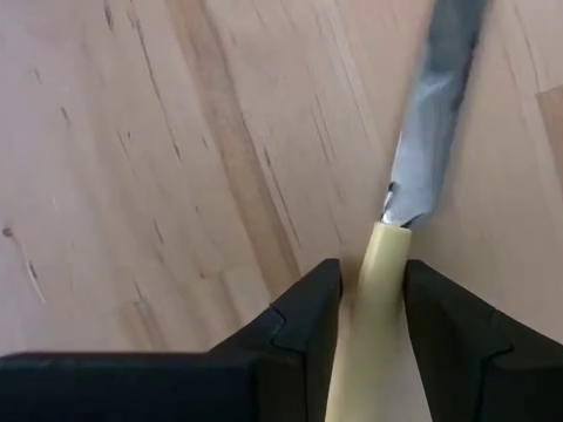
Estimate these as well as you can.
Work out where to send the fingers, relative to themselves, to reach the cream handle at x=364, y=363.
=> Left: 0.1 inches, down: 0.6 inches, back: 0.7 inches
